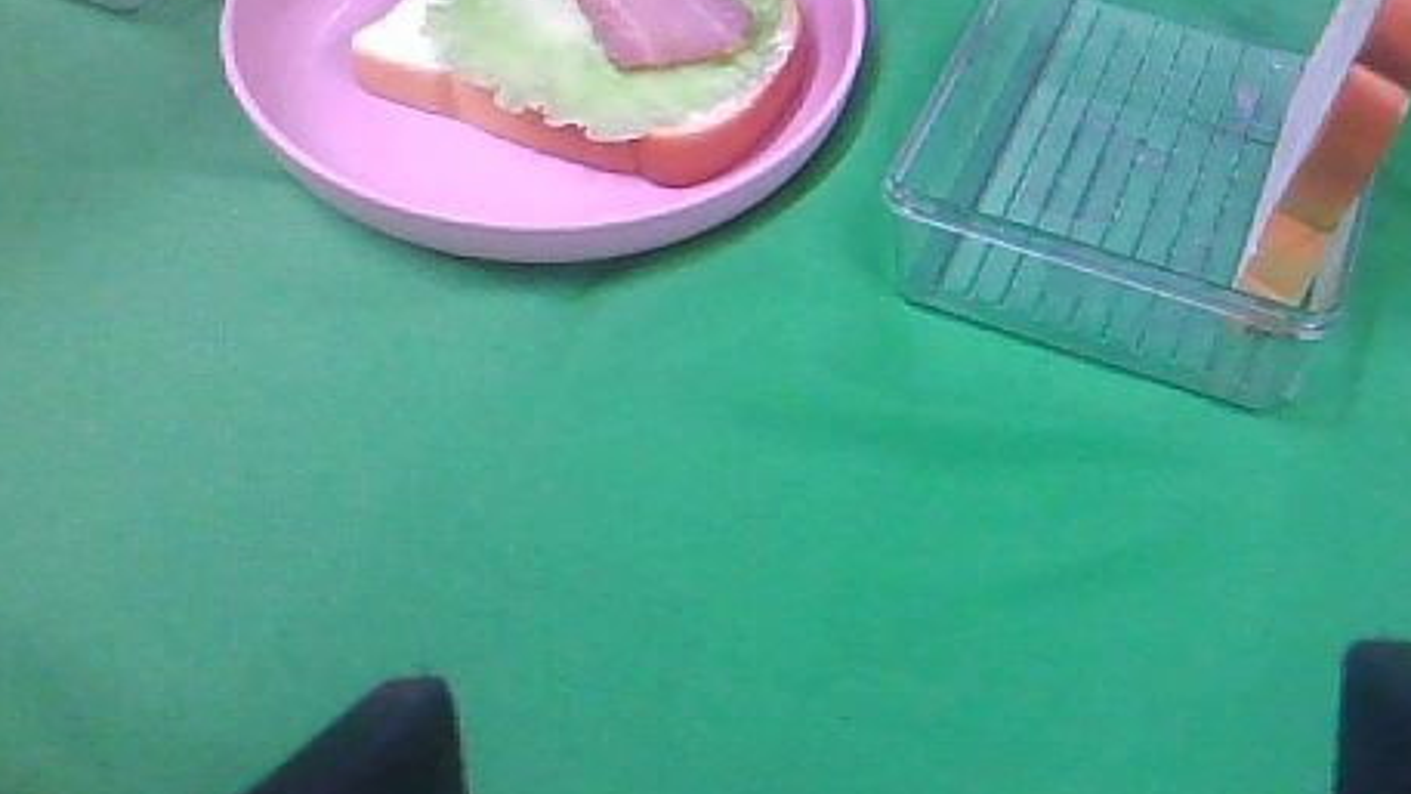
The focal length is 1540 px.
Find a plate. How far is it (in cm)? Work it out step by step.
Position in the image: (430, 180)
Edges: (223, 43), (862, 43)
Apparent size = 862 - 223 = 639 px
True size ≈ 20.2 cm
Depth = focal length × true size / apparent size = 1540 × 20.2 / 639 = 48.7 cm
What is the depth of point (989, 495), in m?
0.43
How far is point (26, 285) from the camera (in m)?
0.45
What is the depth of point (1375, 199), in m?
0.52
